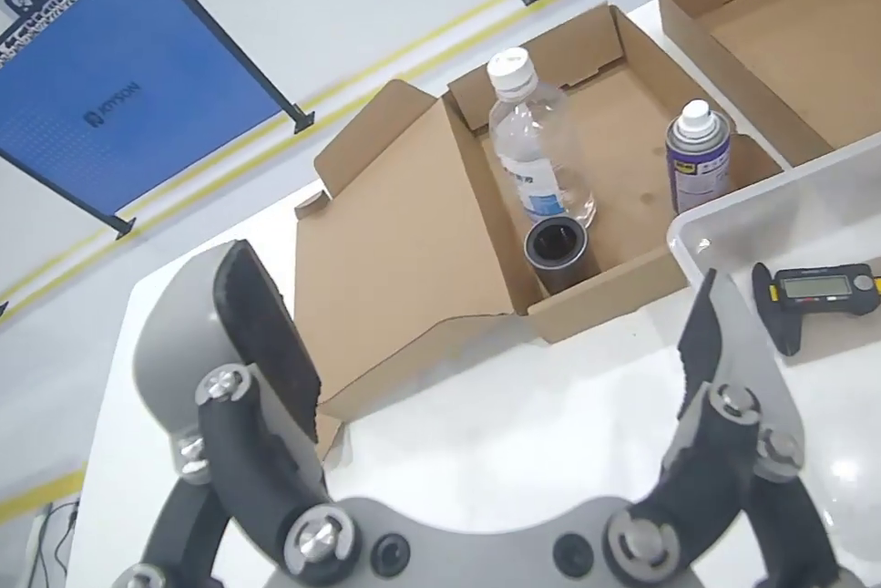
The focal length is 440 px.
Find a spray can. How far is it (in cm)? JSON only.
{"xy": [698, 139], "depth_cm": 30.3}
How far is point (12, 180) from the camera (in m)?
2.564
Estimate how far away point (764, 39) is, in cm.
45.2
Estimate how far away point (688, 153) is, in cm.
30.8
